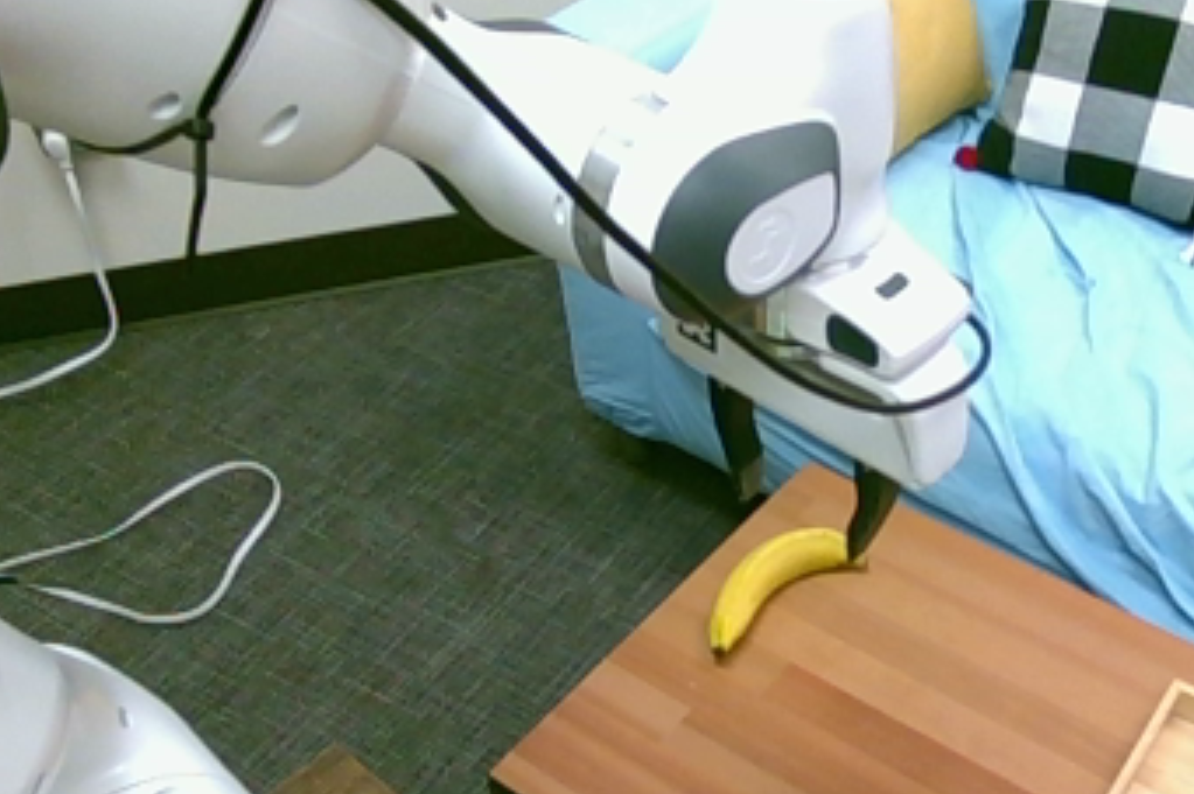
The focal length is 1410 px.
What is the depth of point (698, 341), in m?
0.823
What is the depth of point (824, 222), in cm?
62.9
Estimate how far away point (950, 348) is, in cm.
73.8
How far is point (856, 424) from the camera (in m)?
0.773
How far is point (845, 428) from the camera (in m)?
0.781
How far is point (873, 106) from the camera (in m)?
0.647
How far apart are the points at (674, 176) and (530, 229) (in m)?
0.085
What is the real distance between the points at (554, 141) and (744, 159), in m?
0.089
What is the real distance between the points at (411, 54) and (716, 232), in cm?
20.9
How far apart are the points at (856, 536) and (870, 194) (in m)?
0.233
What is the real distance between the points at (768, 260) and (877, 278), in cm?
12.1
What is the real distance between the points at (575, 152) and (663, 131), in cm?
4.1
